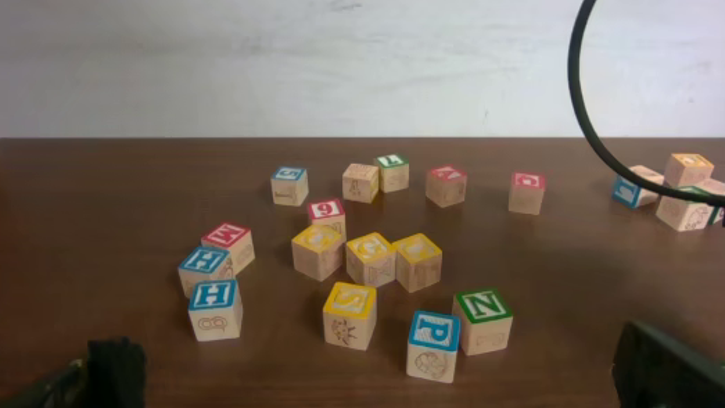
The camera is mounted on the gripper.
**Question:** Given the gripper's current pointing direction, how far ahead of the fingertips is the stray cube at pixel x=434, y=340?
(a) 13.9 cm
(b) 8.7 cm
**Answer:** (a)

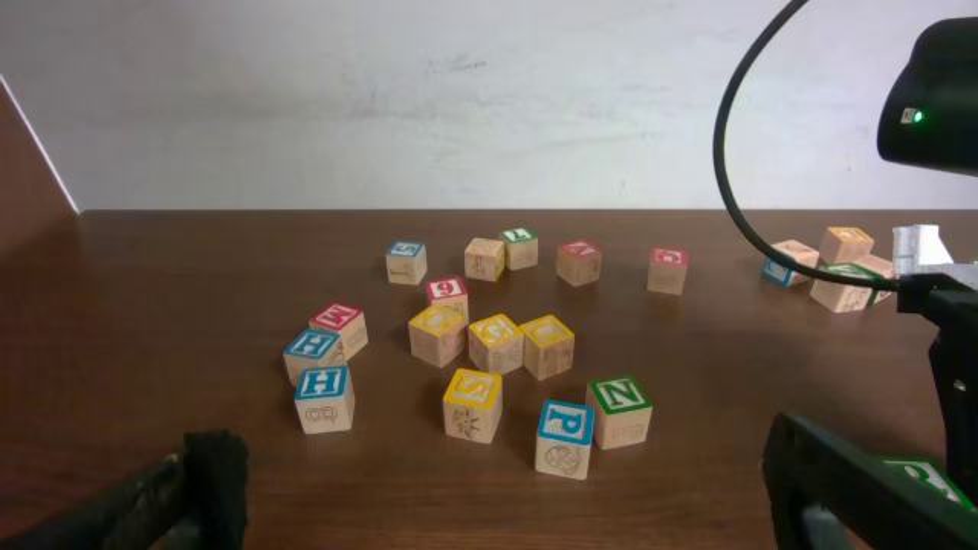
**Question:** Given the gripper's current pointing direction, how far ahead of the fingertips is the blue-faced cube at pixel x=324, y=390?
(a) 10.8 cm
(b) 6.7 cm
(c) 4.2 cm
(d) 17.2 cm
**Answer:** (d)

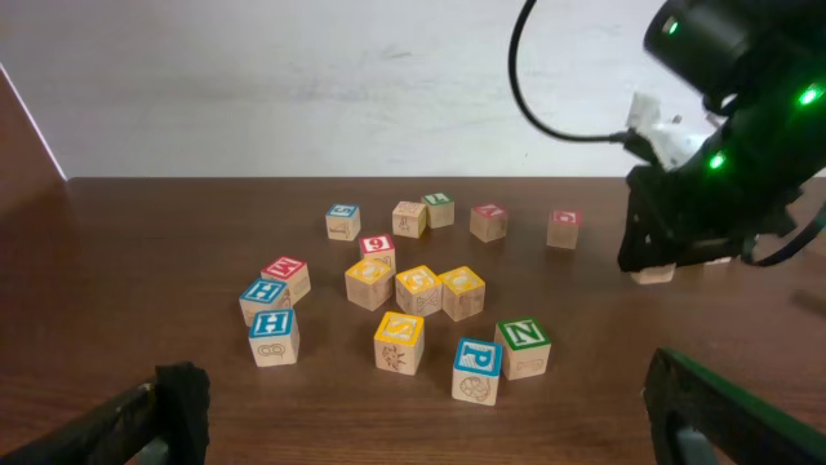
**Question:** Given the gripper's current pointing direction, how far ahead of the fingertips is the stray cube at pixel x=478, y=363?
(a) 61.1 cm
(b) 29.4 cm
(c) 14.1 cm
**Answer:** (c)

